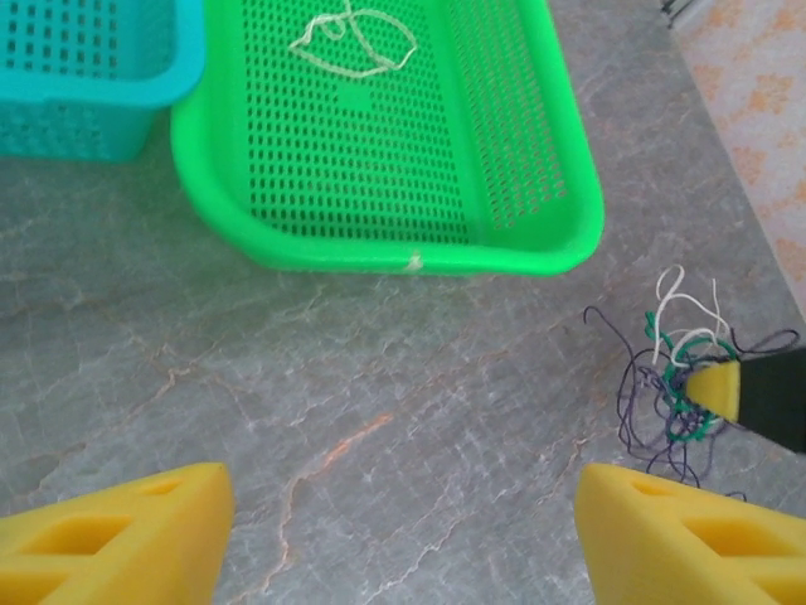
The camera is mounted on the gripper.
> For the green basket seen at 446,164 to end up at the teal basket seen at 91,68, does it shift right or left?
left
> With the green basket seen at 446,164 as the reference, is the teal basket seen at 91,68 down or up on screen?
up
